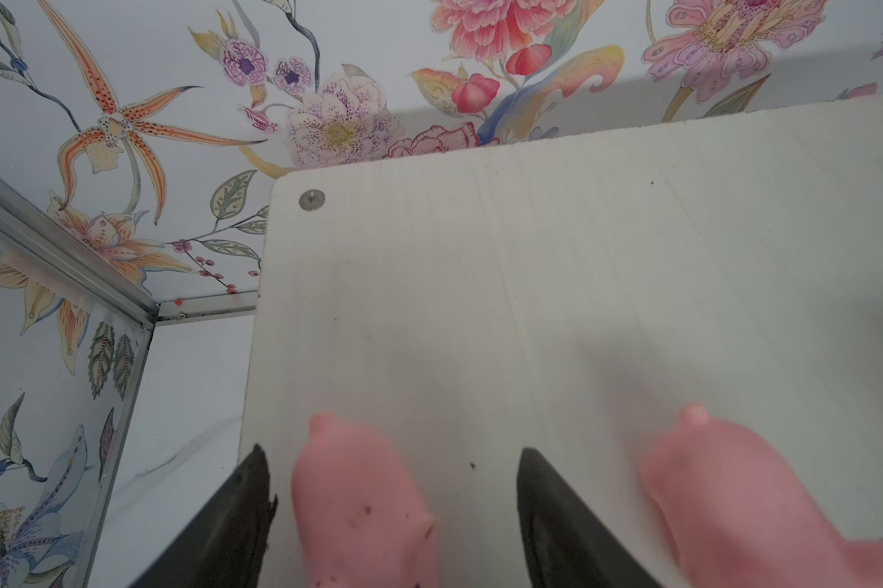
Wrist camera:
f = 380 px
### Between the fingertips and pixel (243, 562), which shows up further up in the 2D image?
the fingertips

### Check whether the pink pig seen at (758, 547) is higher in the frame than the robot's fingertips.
no

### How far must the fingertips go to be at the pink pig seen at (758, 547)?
7.6 centimetres

